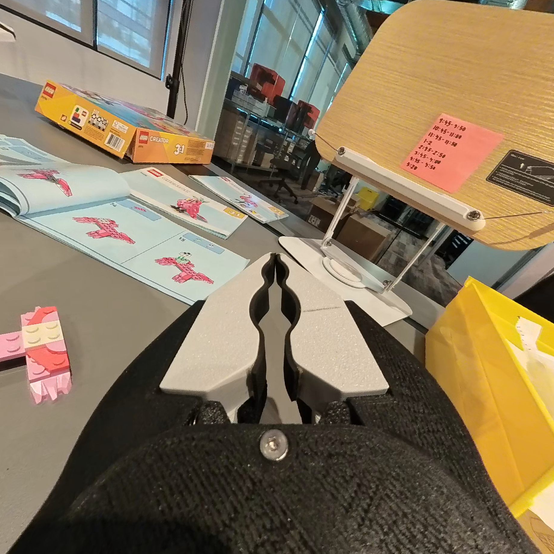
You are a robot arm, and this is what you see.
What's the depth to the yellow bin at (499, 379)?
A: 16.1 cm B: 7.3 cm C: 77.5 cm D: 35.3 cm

A: 16.1 cm

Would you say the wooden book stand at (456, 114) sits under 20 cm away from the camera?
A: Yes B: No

B: No

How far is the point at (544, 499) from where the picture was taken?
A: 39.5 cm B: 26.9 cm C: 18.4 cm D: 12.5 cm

D: 12.5 cm

